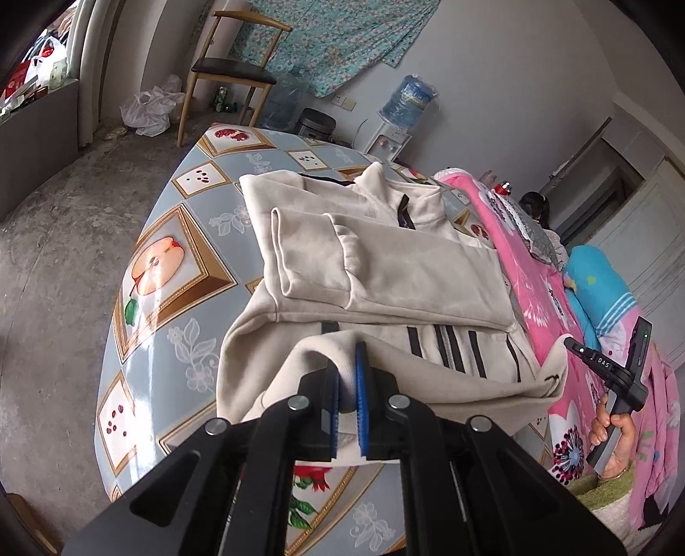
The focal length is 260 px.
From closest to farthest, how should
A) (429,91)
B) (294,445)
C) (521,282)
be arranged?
(294,445), (521,282), (429,91)

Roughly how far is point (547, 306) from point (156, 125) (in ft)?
5.97

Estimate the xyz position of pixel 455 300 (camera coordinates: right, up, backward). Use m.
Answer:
(0.167, -0.018, -0.363)

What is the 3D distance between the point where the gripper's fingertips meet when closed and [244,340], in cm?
10.2

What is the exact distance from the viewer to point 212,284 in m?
0.22

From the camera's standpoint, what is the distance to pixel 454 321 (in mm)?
329

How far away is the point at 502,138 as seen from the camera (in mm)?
1783

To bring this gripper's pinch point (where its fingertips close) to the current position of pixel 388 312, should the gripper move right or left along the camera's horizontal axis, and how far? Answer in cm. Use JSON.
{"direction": "right", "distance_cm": 4.8}

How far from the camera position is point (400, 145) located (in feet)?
5.51

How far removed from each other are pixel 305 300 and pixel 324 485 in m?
0.16

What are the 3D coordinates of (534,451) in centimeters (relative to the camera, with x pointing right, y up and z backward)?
(31.2, -26.6, -27.8)

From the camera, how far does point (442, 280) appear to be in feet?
1.23

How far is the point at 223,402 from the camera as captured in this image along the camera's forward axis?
0.16m

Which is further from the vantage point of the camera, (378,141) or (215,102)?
(378,141)

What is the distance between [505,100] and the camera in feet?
4.80

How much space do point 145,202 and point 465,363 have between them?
1066mm

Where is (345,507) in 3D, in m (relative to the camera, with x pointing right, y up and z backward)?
(0.002, -0.173, -0.153)

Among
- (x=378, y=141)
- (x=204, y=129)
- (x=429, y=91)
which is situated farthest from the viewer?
(x=378, y=141)

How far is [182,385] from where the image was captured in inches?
6.26

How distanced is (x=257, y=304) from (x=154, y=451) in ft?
0.48

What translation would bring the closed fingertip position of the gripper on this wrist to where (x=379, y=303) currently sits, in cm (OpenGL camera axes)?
(3.8, 1.8, -13.7)

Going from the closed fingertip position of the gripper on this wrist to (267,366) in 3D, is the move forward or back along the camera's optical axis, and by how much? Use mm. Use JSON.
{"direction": "forward", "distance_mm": 64}

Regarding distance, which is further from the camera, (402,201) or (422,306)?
(402,201)

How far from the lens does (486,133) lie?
5.775 feet

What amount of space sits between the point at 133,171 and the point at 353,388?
122.3 cm

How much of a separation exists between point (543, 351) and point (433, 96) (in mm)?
1711

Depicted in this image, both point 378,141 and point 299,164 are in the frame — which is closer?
point 299,164
